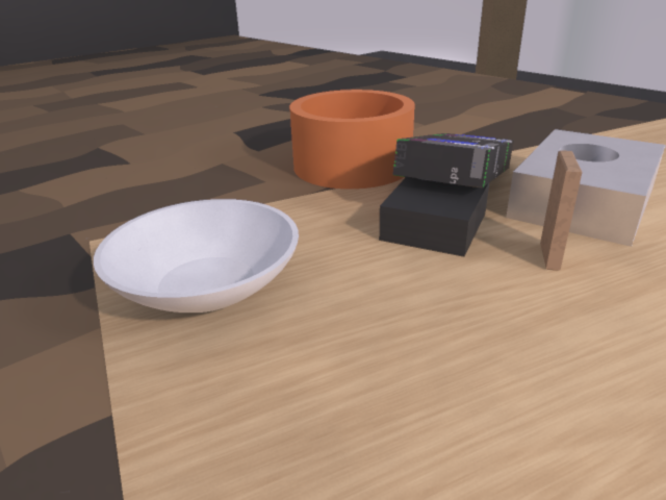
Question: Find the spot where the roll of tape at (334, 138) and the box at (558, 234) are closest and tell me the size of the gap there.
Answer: 4.7 inches.

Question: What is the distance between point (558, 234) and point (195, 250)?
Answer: 7.4 inches.

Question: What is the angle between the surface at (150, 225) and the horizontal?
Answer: 60°.

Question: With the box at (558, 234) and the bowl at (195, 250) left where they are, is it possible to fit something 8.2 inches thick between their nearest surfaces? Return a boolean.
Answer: False

